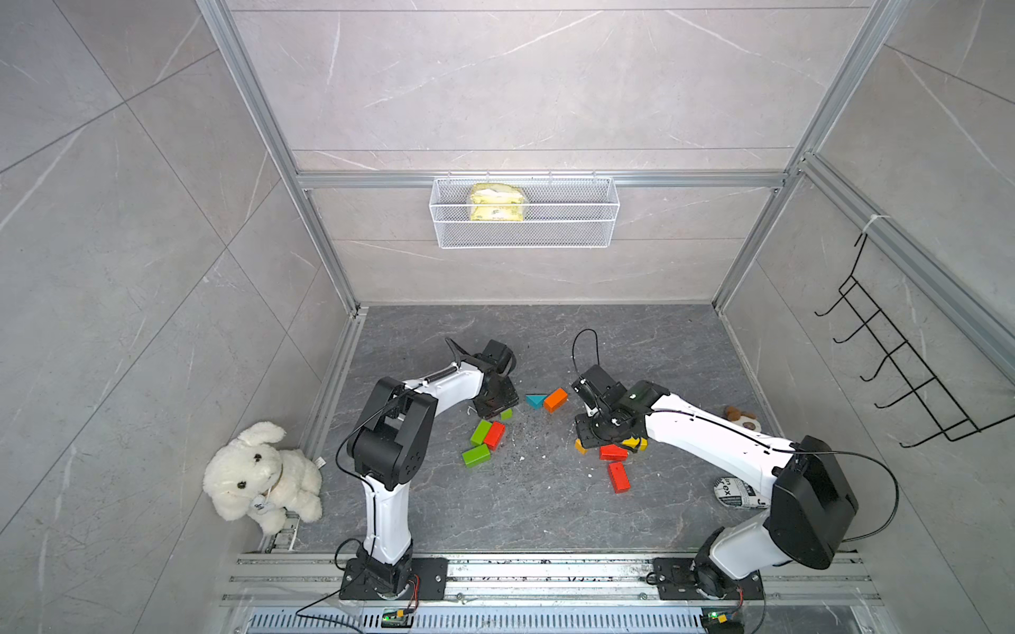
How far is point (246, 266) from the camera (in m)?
0.789
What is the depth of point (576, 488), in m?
0.872
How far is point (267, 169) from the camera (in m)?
0.863
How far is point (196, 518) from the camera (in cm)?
68.4
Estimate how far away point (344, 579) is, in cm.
74.6
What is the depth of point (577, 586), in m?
0.745
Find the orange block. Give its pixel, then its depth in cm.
(556, 399), 98.1 cm
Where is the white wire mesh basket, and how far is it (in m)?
(561, 212), 0.916 m
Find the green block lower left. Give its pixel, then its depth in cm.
(472, 457), 88.8 cm
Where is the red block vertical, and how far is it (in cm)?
(619, 479), 86.3 cm
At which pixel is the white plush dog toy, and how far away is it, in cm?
(250, 476), 71.0 cm
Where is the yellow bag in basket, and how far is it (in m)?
(490, 202), 0.892 m
